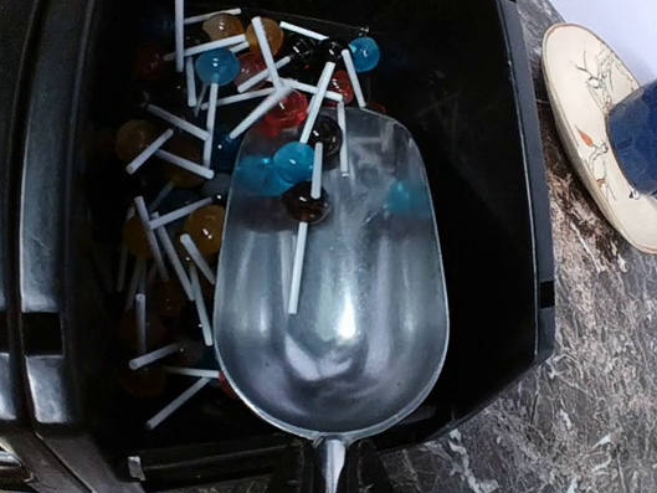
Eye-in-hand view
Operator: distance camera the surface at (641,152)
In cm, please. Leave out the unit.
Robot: 25
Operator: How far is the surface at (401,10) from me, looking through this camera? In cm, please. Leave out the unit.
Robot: 16
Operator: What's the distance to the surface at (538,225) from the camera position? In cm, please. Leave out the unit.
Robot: 10
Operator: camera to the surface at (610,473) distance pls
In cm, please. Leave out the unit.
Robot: 22
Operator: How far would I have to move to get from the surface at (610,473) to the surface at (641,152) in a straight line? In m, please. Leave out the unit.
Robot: 0.23
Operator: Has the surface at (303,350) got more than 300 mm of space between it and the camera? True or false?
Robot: false
